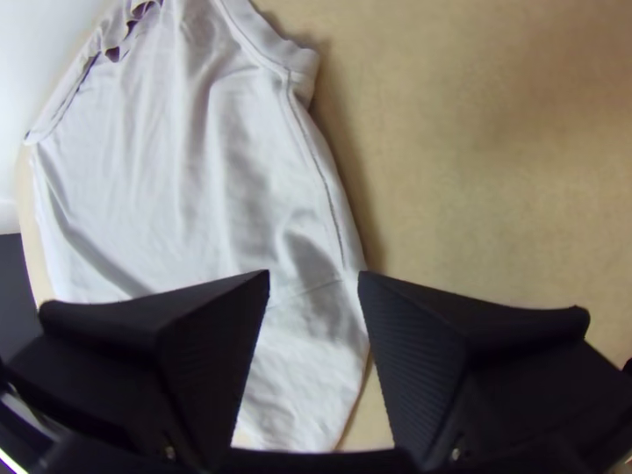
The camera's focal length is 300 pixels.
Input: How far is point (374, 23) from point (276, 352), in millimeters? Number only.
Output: 239
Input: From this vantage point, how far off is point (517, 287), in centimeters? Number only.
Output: 14.6
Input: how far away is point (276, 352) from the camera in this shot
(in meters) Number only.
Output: 0.215
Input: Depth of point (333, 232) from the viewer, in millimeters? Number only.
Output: 176
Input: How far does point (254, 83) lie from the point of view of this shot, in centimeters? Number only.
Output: 18.9
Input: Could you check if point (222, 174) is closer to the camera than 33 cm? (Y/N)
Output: Y
